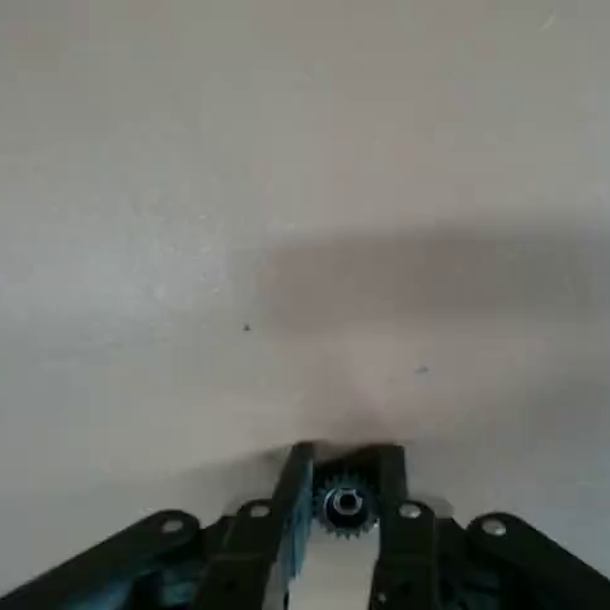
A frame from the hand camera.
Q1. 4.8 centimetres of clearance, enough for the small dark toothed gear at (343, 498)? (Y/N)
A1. Y.

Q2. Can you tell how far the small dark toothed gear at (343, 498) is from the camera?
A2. Roughly 153 millimetres.

